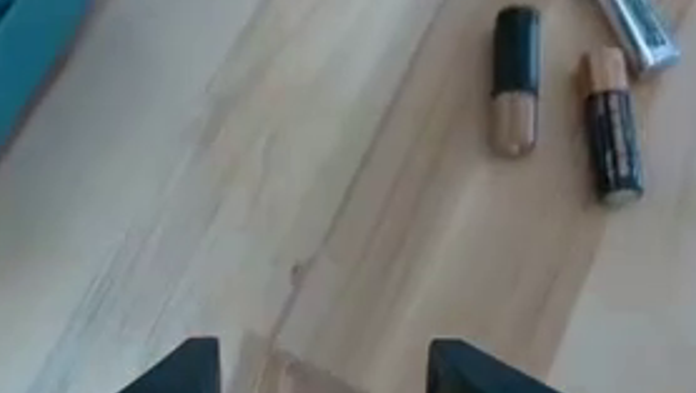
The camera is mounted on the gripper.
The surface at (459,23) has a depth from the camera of 28.1 centimetres.
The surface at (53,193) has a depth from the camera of 23.8 centimetres.
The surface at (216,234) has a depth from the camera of 24.1 centimetres.
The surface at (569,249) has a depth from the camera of 25.7 centimetres.
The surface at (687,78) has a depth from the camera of 28.6 centimetres.
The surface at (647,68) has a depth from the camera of 27.7 centimetres.
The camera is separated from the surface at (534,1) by 28.9 centimetres.
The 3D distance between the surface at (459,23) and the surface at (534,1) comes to 2.9 centimetres.
